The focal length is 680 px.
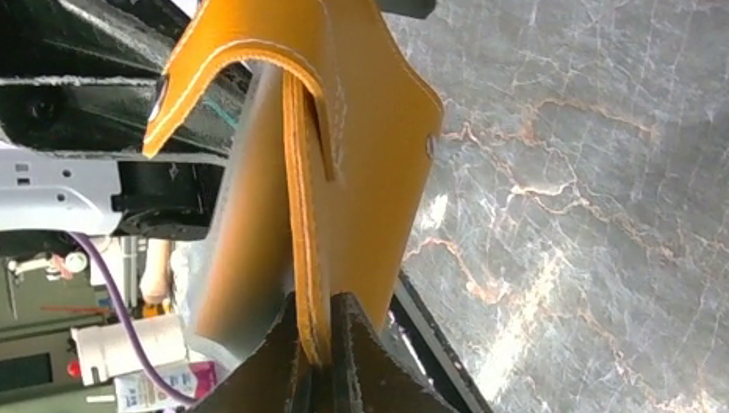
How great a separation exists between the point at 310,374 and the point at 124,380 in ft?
2.670

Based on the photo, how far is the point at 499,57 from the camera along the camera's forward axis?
323mm

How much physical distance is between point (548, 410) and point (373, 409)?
0.848ft

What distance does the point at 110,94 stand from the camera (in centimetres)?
16.0

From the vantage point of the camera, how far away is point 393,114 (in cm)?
16.2

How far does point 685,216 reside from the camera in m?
0.242

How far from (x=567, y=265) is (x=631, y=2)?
0.109 meters

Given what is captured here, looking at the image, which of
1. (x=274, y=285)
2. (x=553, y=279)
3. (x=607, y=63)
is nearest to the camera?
(x=274, y=285)

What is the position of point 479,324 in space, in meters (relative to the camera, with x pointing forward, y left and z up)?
(0.358, -0.060, -0.063)

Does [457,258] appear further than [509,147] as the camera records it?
Yes

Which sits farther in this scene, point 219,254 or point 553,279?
point 553,279

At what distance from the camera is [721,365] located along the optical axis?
0.235m

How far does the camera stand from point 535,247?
1.026 ft

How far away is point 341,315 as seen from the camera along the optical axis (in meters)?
0.123

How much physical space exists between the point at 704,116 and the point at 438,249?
0.587 ft

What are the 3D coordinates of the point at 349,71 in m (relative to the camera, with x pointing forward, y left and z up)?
(0.144, 0.003, 0.028)

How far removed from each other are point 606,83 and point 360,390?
0.708ft

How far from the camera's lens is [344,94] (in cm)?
13.9

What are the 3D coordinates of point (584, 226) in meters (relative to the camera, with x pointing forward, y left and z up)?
(0.285, -0.091, -0.008)

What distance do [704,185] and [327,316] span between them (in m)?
0.171

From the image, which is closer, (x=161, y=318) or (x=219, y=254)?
(x=219, y=254)

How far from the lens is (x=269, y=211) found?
0.418ft

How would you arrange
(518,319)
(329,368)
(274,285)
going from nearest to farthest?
(329,368), (274,285), (518,319)
